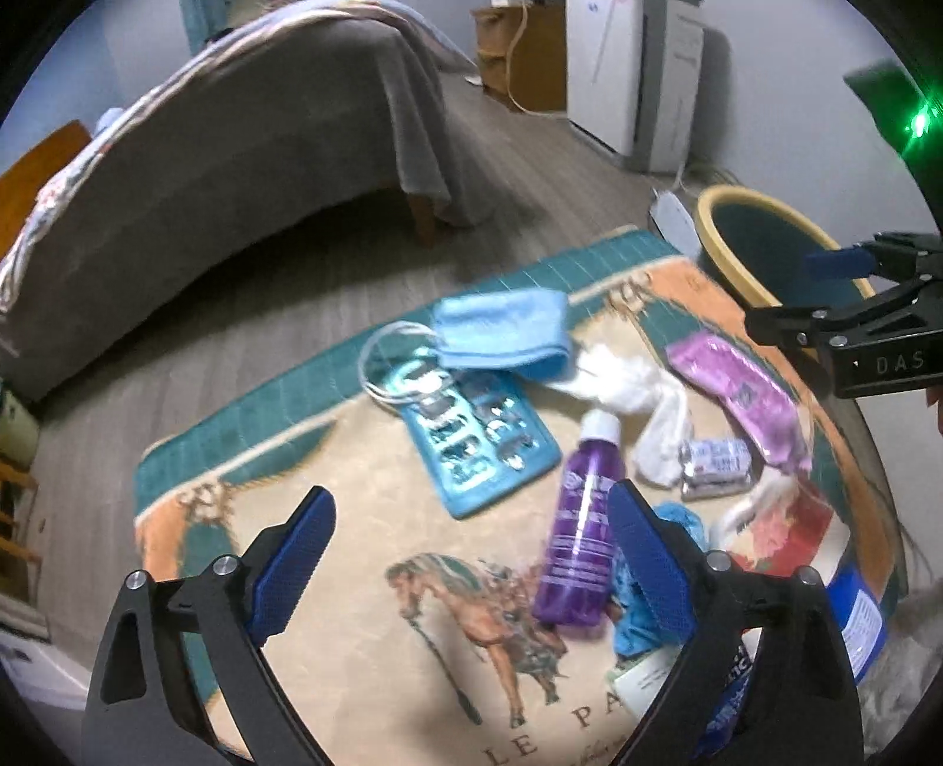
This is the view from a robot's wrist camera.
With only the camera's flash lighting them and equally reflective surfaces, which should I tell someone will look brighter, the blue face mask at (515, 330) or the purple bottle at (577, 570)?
the purple bottle
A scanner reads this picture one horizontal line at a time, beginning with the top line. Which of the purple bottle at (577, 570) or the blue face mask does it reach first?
the blue face mask
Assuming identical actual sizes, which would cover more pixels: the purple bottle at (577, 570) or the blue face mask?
the purple bottle
